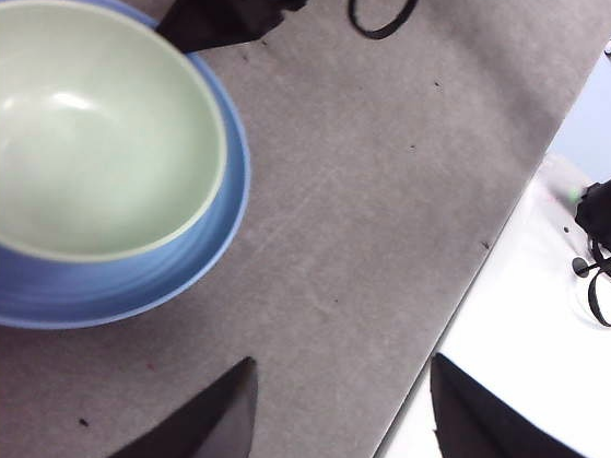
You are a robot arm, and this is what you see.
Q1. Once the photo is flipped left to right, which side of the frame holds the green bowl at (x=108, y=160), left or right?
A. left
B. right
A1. B

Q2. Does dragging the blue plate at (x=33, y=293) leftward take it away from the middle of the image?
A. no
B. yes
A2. B

